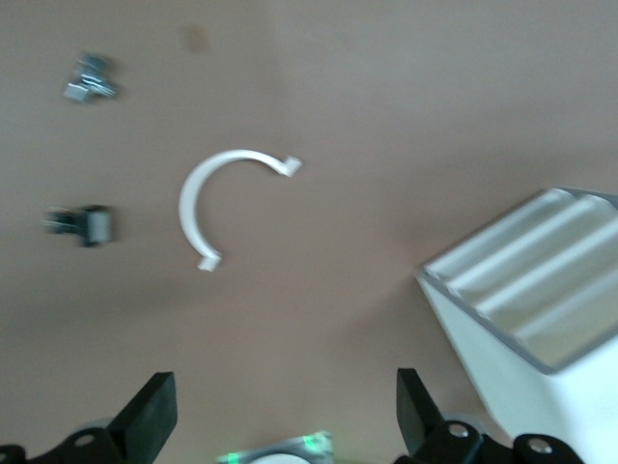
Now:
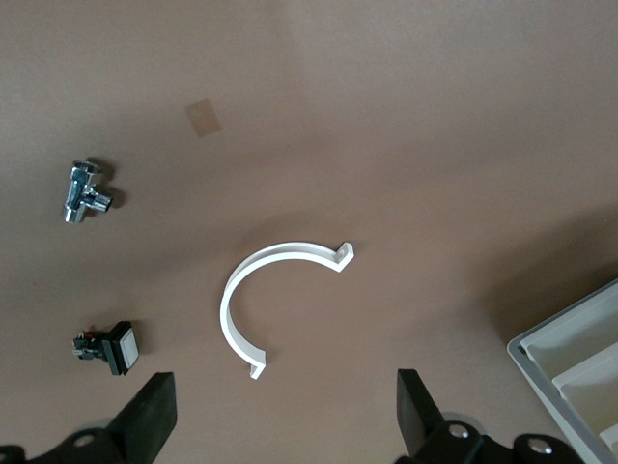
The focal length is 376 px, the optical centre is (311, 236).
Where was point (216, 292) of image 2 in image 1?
[183, 183]
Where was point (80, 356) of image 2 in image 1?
[54, 228]
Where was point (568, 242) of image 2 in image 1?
[458, 181]
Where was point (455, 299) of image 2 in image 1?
[374, 220]
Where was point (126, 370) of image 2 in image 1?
[93, 243]
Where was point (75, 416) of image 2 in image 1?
[33, 297]
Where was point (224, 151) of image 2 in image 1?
[205, 65]
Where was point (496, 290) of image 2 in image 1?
[406, 216]
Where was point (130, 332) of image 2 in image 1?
[106, 214]
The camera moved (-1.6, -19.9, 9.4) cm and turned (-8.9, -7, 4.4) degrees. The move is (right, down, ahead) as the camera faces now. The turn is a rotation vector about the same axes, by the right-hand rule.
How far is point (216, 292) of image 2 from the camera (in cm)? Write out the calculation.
Same point in image 1: (183, 183)
Lens distortion: small
Corrected for the turn = (183, 183) rotated by (8.9, 7, -4.4) degrees = (223, 133)
Disparity in y = 133 - 292 = -159 px
Pixels from centre = 133 - 236 = -103 px
Depth = (focal length × move down - pixels from centre × move ahead) / disparity = (376 × (-19.9) - (-103) × 9.4) / (-159) = (-7482.4 - (-968.2)) / (-159) = -6514.2 / (-159) = 41.0 cm
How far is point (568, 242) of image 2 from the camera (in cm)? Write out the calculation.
Same point in image 1: (458, 181)
Lens distortion: small
Corrected for the turn = (458, 181) rotated by (8.9, 7, -4.4) degrees = (514, 100)
Disparity in y = 100 - 242 = -142 px
Pixels from centre = 100 - 236 = -136 px
Depth = (focal length × move down - pixels from centre × move ahead) / disparity = (376 × (-19.9) - (-136) × 9.4) / (-142) = (-7482.4 - (-1278.4)) / (-142) = -6204 / (-142) = 43.7 cm
